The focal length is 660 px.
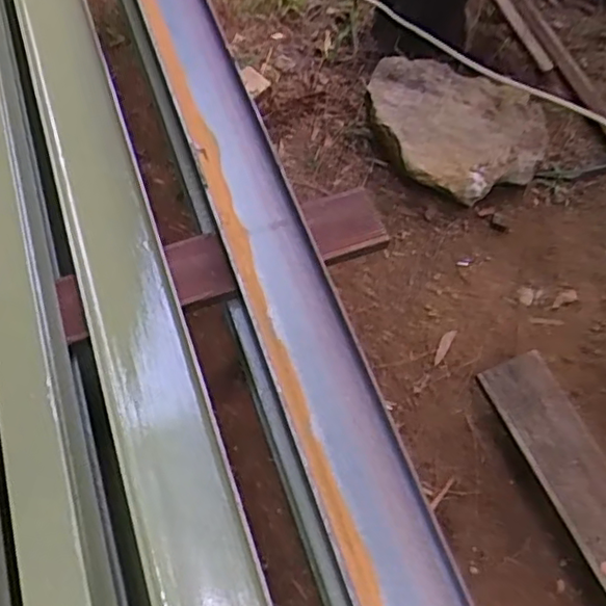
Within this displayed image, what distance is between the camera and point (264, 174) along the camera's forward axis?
850 millimetres

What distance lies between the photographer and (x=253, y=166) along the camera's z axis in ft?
2.808

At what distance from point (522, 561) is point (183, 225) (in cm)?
73.9

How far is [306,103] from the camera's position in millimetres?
1296

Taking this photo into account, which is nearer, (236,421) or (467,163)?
(236,421)

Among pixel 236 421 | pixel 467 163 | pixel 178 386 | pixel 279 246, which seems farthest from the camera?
pixel 467 163

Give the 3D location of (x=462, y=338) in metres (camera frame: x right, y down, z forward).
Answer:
(0.255, 0.057, 1.070)

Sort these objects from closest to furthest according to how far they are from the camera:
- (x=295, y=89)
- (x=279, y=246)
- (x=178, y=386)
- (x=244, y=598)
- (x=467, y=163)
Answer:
(x=244, y=598), (x=178, y=386), (x=279, y=246), (x=467, y=163), (x=295, y=89)

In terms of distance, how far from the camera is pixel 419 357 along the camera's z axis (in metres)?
1.050

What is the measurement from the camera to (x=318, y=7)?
150.7 cm

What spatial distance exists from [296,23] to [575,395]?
0.952 meters

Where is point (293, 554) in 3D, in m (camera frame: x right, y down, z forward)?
(-0.013, 0.340, 0.898)

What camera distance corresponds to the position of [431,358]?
1.049 metres

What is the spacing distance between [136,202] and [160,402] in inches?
10.61

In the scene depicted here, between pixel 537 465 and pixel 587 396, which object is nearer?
pixel 537 465

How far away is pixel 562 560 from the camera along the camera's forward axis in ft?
2.941

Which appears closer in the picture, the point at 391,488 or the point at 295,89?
the point at 391,488

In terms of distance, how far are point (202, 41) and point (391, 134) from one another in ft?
1.186

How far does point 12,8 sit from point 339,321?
680 millimetres

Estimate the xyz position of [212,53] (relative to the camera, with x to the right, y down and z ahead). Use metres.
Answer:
(-0.133, -0.366, 0.974)

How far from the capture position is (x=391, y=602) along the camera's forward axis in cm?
60.5

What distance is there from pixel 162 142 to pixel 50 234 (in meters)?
0.461

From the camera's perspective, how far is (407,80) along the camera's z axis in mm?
1217
